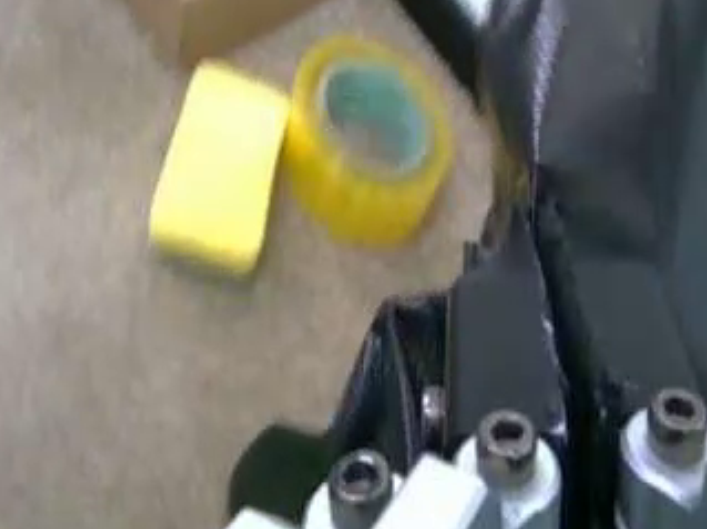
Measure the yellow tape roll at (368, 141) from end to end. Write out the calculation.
Actual size: about 11.9 cm
Endpoints: (289, 130), (451, 154)
Size in pixels = sqrt((451 - 289)^2 + (154 - 130)^2) = 164 px
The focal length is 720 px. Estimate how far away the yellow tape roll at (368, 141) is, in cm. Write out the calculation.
Distance = focal length * actual size / size in pixels = 720 * 11.9 / 164 = 52.2 cm
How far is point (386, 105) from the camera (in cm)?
56.1
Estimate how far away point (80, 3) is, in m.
0.518
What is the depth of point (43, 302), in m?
0.406
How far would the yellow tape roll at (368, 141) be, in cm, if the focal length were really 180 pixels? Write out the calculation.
Distance = focal length * actual size / size in pixels = 180 * 11.9 / 164 = 13.1 cm
